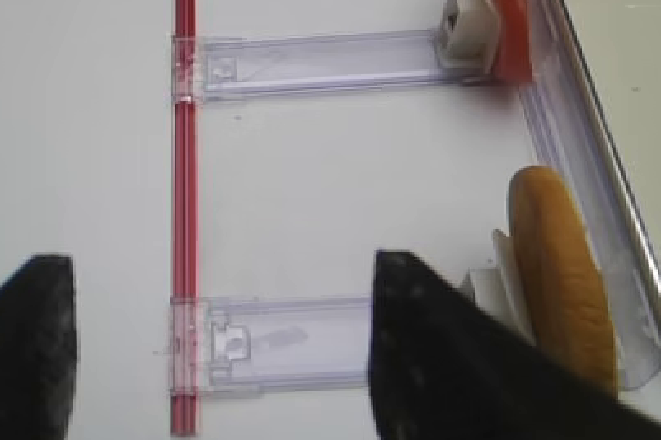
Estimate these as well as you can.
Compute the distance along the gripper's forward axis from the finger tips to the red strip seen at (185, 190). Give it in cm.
The remaining forward travel before the fingers are even with the red strip seen at (185, 190) is 23.5 centimetres.
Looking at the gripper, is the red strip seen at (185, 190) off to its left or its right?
To bring the tool in line with the red strip seen at (185, 190), nudge it left.
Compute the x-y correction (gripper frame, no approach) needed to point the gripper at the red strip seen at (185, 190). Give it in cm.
In the tool frame, pointing the fingers straight at the red strip seen at (185, 190) calls for a shift of 1.4 centimetres to the left and 9.5 centimetres down.
